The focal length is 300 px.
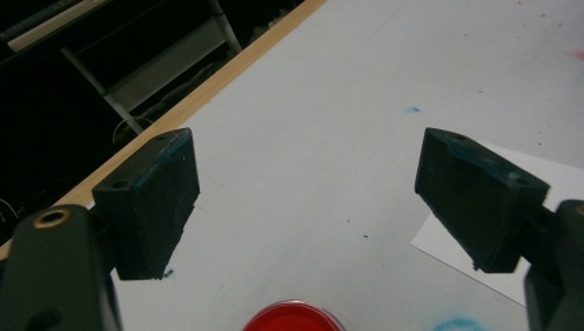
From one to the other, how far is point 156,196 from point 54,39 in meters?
1.35

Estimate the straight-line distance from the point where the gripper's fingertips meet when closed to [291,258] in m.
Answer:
0.14

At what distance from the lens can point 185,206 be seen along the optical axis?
0.10 m

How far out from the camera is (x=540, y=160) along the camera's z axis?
0.21 meters

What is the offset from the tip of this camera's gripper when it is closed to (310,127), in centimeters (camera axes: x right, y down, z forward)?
(1.5, -3.6, 21.0)

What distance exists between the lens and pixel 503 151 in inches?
8.92

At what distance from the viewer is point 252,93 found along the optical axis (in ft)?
1.32

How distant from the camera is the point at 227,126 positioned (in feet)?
1.21

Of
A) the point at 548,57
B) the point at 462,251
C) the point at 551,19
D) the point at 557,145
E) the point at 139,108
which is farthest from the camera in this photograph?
the point at 139,108

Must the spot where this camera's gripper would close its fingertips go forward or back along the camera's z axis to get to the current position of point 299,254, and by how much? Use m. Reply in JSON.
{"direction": "forward", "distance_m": 0.119}

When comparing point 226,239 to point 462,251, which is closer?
point 462,251

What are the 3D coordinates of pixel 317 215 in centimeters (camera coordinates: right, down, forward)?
(2.0, 4.1, 24.4)

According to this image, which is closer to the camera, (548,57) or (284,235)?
(284,235)

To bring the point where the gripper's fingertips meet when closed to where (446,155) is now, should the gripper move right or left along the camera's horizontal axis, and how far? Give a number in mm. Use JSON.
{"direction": "right", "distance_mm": 42}

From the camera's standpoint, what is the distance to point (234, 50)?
1823 millimetres

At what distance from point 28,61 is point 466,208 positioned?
1432mm

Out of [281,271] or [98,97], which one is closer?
[281,271]

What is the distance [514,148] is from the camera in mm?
225

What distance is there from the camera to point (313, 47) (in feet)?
1.41

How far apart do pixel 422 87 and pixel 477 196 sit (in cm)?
25.2

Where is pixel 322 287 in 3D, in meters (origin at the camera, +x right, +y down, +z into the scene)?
(0.021, 0.083, 0.205)

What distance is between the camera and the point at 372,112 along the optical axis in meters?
0.30

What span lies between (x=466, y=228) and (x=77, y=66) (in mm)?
1672

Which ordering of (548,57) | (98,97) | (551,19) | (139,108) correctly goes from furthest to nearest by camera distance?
(139,108)
(98,97)
(551,19)
(548,57)

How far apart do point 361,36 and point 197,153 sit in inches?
10.53

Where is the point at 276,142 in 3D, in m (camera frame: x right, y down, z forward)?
(-0.017, -0.025, 0.319)

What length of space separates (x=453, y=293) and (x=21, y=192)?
189.1cm
